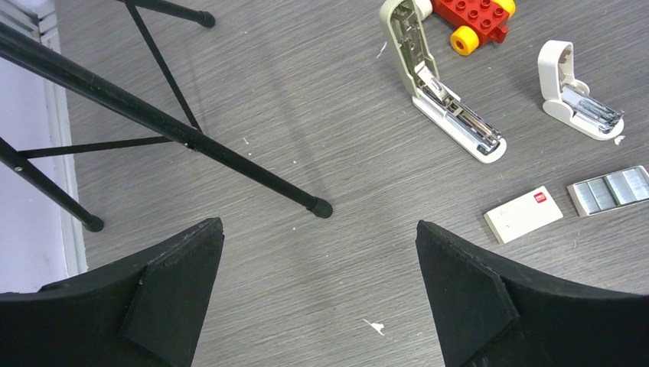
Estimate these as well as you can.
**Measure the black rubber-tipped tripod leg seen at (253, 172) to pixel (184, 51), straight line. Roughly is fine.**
~0.27 meters

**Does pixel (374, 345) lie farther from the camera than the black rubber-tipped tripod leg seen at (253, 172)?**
Yes

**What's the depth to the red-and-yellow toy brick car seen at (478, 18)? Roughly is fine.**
Roughly 0.32 meters.

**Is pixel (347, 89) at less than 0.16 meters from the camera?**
No

